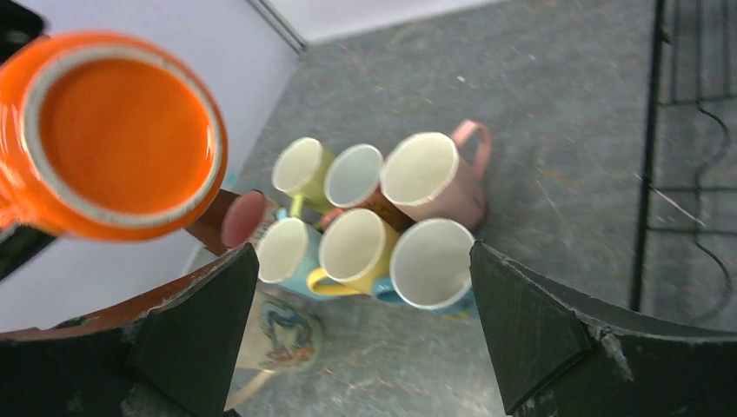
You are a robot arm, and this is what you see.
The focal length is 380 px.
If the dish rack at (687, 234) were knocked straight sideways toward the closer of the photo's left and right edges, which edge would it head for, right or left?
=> right
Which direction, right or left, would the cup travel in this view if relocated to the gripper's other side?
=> left
